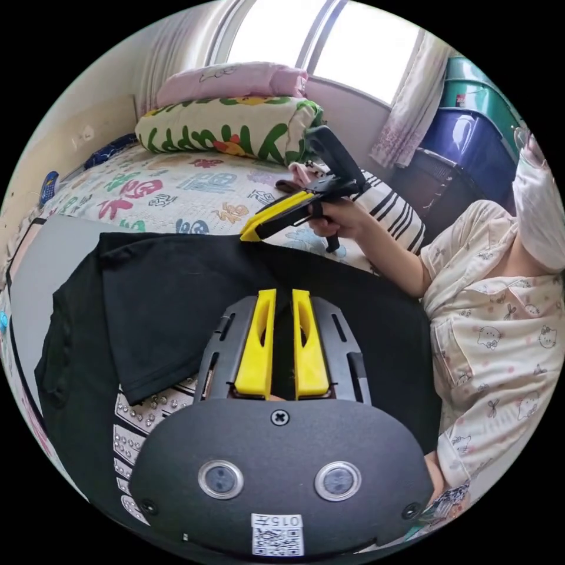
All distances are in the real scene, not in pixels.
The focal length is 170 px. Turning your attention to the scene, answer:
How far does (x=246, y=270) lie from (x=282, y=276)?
0.079 metres

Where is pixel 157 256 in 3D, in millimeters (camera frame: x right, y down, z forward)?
(-278, -71, 296)

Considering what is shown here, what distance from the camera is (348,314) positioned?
352mm

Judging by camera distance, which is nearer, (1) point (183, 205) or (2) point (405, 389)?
(2) point (405, 389)

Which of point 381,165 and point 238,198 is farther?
point 381,165

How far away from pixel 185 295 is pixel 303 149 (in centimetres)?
91.8

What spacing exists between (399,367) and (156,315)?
523 mm

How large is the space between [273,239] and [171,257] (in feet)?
0.846

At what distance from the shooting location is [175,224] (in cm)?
38.3

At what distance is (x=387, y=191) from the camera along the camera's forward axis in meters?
0.576

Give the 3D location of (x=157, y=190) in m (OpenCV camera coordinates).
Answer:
(-0.498, -0.384, 0.463)

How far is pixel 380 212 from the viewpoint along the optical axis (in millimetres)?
509

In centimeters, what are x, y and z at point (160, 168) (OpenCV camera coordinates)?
(-66.4, -64.4, 59.3)

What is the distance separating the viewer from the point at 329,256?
0.451 metres

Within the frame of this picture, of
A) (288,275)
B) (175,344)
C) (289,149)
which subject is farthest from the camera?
(289,149)

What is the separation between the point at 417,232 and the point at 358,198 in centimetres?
31.3

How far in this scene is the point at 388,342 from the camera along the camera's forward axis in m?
0.339

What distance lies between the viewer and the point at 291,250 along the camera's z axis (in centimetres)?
41.1

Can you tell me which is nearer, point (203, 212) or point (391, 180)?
point (203, 212)

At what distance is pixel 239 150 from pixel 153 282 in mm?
931

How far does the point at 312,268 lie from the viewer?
0.399m

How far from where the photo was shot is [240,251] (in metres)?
0.359

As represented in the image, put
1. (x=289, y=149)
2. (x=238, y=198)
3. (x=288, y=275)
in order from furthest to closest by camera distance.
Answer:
(x=289, y=149) → (x=238, y=198) → (x=288, y=275)
